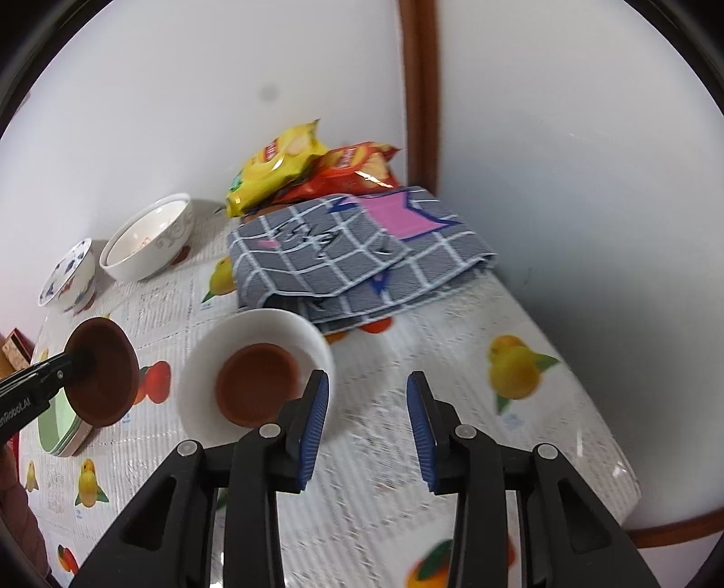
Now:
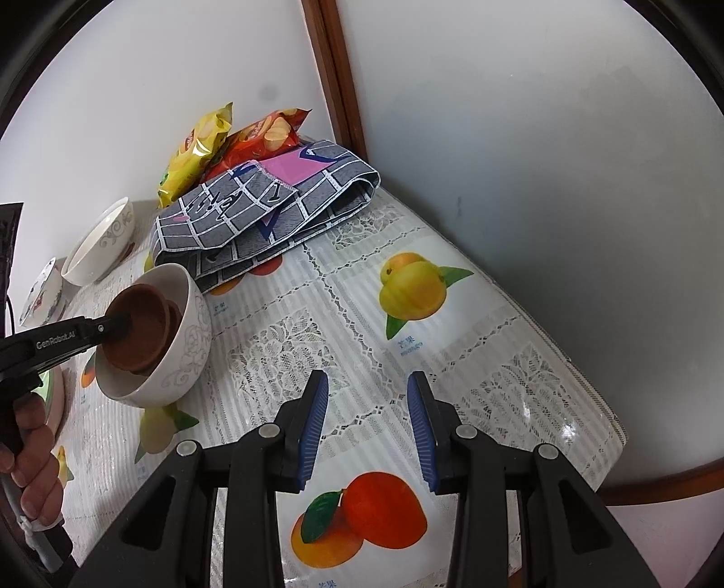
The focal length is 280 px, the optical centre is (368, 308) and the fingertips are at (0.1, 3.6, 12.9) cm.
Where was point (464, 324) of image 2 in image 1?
[551, 406]
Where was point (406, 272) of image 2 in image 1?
[510, 354]
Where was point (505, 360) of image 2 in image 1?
[576, 437]
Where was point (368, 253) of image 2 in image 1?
[476, 330]
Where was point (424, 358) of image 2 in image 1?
[523, 435]
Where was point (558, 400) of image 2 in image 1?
[604, 466]
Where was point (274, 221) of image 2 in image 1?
[386, 278]
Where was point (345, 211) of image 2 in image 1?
[457, 282]
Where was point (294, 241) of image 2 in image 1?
[407, 304]
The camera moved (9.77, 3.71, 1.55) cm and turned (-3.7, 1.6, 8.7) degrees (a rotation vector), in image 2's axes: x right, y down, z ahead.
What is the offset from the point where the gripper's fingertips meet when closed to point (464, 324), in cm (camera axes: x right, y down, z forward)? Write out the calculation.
In image 1: (551, 406)
Lens distortion: too large to triangulate
Depth ≈ 18.9 cm
Right of the camera ≈ 6.8 cm
Down from the camera ≈ 1.1 cm
Offset = (right, down, depth) - fingertips = (6.8, 1.1, 18.9) - (0.1, 3.6, 12.9) = (6.7, -2.5, 6.0) cm
Would closing now pinch that exact spot? no
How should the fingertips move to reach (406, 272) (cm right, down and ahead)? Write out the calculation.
In image 1: (510, 354)
Lens distortion: too large to triangulate
Depth ≈ 22.3 cm
Right of the camera = (x - centre x) * depth / focal length = (406 - 368) * 22.3 / 280 = 3.0 cm
Down from the camera = (y - centre y) * depth / focal length = (272 - 308) * 22.3 / 280 = -2.9 cm
Offset = (right, down, depth) - fingertips = (3.0, -2.9, 22.3) - (0.1, 3.6, 12.9) = (2.9, -6.5, 9.4) cm
Would closing now pinch that exact spot? no
